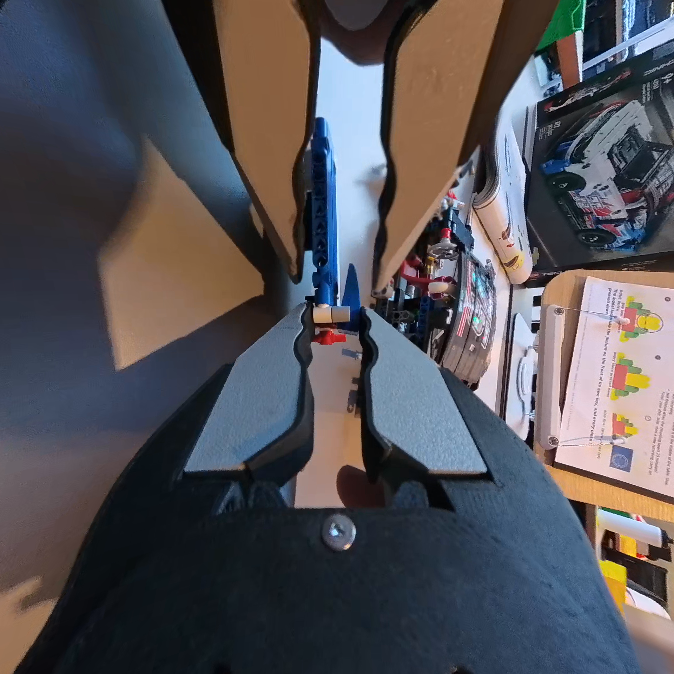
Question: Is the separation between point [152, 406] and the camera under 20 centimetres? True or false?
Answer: true

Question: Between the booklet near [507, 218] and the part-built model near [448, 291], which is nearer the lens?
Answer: the part-built model

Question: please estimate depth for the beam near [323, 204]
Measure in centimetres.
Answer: 12.8 centimetres

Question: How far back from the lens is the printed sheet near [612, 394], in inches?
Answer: 15.9 inches

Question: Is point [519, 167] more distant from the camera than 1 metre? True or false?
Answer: false

